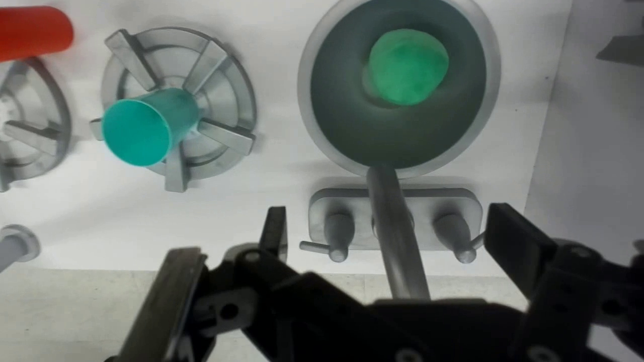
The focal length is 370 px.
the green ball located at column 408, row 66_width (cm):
7.2
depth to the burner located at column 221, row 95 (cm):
32.4
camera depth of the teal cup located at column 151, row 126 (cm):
28.2
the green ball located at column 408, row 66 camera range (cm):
33.6
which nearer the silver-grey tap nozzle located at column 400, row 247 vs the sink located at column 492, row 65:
silver-grey tap nozzle
